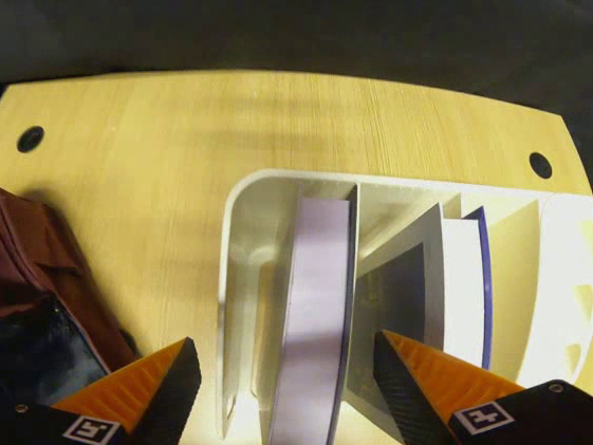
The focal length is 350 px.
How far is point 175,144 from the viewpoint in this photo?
423 mm

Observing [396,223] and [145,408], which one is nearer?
[145,408]

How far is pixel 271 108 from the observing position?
1.499 ft

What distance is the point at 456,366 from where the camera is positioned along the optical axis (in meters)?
0.11

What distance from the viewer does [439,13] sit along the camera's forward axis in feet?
0.89

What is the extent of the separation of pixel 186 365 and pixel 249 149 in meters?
0.35

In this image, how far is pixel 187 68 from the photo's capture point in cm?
44.3

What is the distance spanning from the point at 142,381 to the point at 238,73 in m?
0.49

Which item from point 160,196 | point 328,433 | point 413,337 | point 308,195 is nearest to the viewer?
point 328,433

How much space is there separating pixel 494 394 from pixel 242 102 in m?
0.48

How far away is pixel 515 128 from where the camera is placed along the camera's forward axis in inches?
19.81

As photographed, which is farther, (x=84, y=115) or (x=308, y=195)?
(x=84, y=115)

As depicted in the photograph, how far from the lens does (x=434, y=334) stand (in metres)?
0.15

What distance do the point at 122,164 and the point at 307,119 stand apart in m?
0.27

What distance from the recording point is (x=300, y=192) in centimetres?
23.1

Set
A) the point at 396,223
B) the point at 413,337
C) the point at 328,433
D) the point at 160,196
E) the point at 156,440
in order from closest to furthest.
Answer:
the point at 156,440
the point at 328,433
the point at 413,337
the point at 396,223
the point at 160,196

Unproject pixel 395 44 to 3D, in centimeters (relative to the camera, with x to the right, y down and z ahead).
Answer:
(13.0, -24.9, 35.8)

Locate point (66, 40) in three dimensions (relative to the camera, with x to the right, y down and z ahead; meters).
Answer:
(-0.306, -0.274, 0.311)

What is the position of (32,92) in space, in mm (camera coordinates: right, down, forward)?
(-476, -260, 429)

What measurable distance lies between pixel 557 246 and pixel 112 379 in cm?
32.1

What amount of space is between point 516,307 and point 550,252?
66 millimetres

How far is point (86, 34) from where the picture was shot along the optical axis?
0.31 m

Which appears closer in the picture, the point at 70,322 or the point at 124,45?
the point at 70,322
